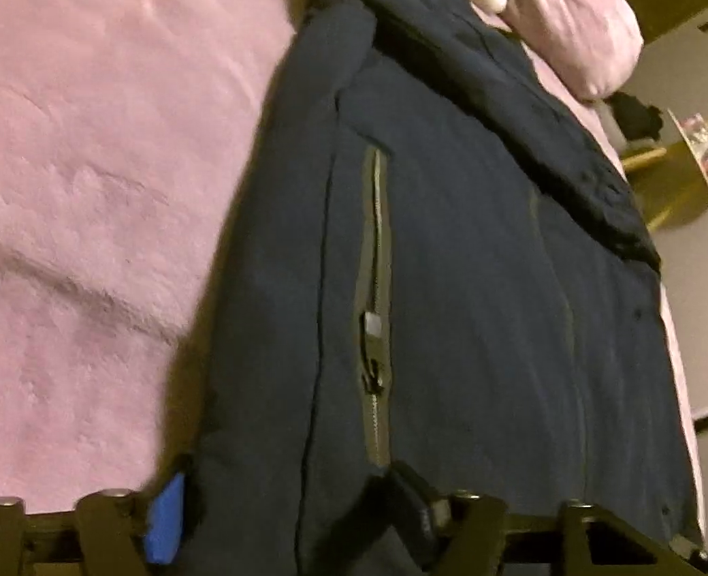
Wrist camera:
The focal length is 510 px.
the spot at (369, 324) depth estimate (cm):
19.2
the spot at (532, 41) or the spot at (632, 388) farther away:
spot at (532, 41)
lens-to-spot at (458, 185) distance (cm):
29.9
depth reading for the spot at (406, 431) (cm):
18.4
the spot at (189, 6) depth from viewpoint (cm):
25.1
est. distance the spot at (458, 185) to the spot at (532, 41) (cm):
75.7
true distance the spot at (385, 95) to the spot at (632, 388) (cm):
29.7
